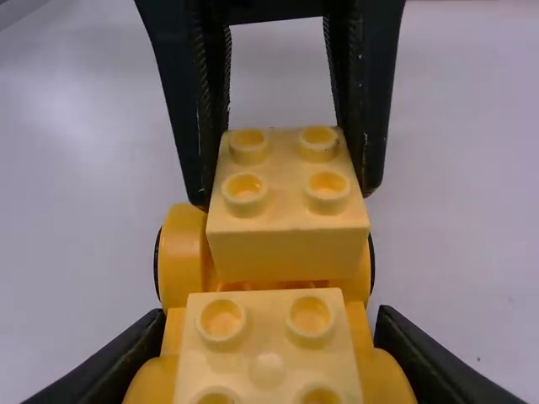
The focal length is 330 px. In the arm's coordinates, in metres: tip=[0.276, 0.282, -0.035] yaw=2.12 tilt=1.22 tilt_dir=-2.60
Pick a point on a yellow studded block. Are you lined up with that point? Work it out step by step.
Yellow studded block: at (269, 337)
Spot straight below the gripper: (272, 326)
Error right in the picture ≈ 0.000 m
Error up in the picture ≈ -0.017 m
Picture right, in the arm's axes = (cos(yaw), sin(yaw)) = (cos(2.12), sin(2.12)) = (-0.522, 0.853)
Picture up, in the arm's axes = (-sin(yaw), cos(yaw)) = (-0.853, -0.522)
Move = error right * picture right + error up * picture up = 0.000 * (-0.522, 0.853) + (-0.017) * (-0.853, -0.522) = (0.015, 0.009) m
New position = tip + move = (0.276, 0.282) + (0.015, 0.009) = (0.291, 0.291) m
Length of the move = sqrt(0.015^2 + 0.009^2) = 0.017 m
Lined up (within 0.02 m)? 0.017 < 0.02, so yes
